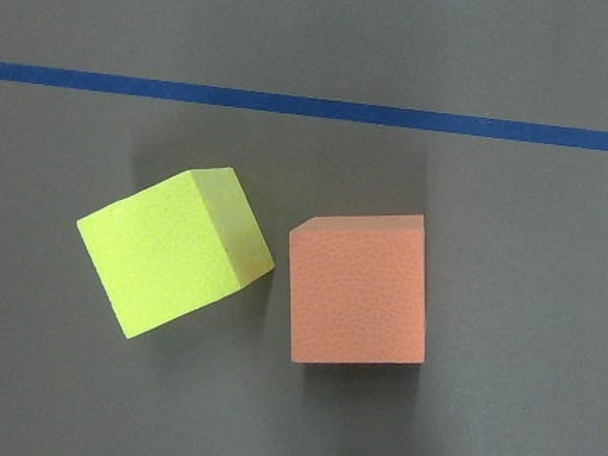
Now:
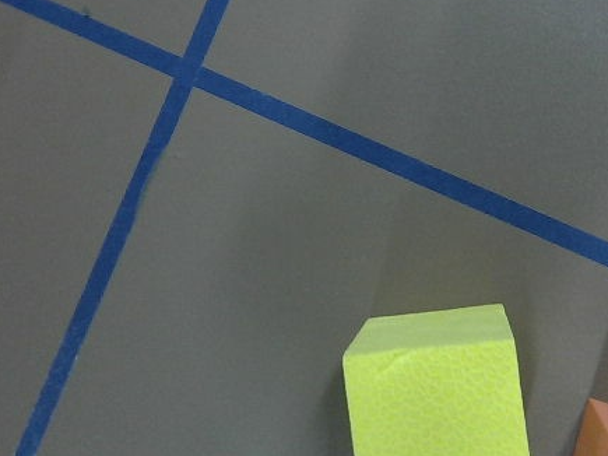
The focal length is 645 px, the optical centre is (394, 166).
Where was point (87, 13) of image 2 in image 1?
out of view
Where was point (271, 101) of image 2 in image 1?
[15, 66]
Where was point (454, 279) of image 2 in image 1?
[191, 159]
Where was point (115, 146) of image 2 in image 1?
out of view
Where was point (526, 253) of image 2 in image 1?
[237, 123]
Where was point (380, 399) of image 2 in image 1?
[110, 243]
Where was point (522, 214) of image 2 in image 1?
[225, 94]
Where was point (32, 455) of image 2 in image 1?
out of view
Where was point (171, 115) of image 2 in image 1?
out of view
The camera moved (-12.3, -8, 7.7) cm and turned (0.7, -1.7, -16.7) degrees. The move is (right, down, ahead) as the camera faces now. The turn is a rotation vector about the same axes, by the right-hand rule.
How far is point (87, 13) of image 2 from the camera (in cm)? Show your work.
Same point in image 1: out of view, so can't triangulate
Depth by eye ~ 30.4 cm
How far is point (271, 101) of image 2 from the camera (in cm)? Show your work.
Same point in image 1: (15, 66)
Lens distortion: small
Without the rotation = (15, 66) rotated by (-0.7, 1.7, 16.7) degrees = (83, -24)
Parallax in x = 83 - 271 = -188 px
Pixels from centre = 83 - 394 = -311 px
Depth = (focal length * move right - pixels from centre * move ahead) / parallax = (645 * (-12.3) - (-311) * 7.7) / (-188) = (-7933.5 - (-2394.7)) / (-188) = -5538.8 / (-188) = 29.5 cm
